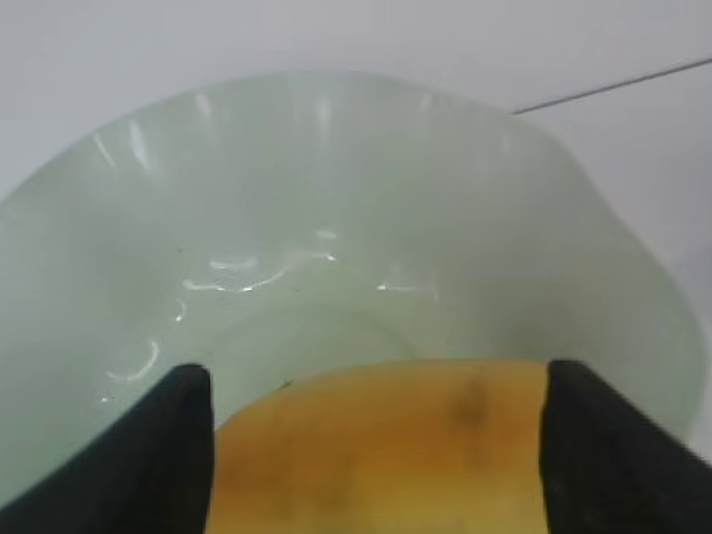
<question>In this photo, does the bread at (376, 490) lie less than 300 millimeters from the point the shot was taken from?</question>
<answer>Yes</answer>
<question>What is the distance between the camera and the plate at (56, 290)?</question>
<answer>Approximately 232 millimeters</answer>
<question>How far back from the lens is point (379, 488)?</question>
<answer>Approximately 171 millimeters</answer>
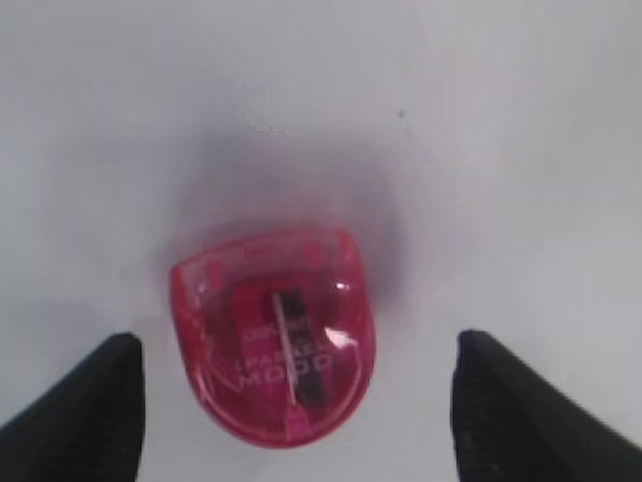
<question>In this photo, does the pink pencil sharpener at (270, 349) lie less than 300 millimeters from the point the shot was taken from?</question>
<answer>Yes</answer>
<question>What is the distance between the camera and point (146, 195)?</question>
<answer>Approximately 125 millimeters</answer>
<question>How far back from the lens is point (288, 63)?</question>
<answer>Approximately 122 millimeters</answer>
